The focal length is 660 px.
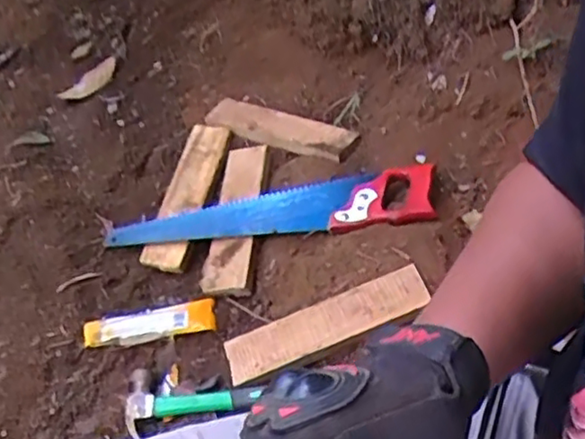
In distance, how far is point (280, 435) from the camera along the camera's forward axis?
27.7cm

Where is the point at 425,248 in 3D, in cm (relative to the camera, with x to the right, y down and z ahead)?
(16.0, 3.5, 78.7)

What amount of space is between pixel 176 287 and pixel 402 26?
0.485 metres

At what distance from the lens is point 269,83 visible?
1058 mm

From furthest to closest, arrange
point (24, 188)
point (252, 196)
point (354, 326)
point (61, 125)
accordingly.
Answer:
point (61, 125) → point (24, 188) → point (252, 196) → point (354, 326)

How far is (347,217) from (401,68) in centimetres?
26.0

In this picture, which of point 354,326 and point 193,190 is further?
point 193,190

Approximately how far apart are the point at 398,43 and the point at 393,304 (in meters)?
0.405

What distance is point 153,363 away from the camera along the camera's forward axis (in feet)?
2.642

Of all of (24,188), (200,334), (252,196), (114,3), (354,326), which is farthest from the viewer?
(114,3)

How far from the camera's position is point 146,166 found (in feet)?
3.463

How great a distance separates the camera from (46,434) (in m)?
0.763

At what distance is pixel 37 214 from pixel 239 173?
35.0 centimetres

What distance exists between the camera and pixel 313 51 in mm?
1042

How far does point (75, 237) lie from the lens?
1004 mm

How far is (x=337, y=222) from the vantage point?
0.843 meters

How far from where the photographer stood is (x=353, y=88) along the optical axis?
992mm

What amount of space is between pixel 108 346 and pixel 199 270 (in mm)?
156

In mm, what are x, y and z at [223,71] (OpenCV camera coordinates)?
(-114, -245, 1093)

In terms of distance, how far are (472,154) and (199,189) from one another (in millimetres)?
387

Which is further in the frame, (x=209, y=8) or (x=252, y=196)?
(x=209, y=8)

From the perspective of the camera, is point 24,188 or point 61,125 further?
point 61,125

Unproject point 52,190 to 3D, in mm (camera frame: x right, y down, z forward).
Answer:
(-397, -48, 1099)
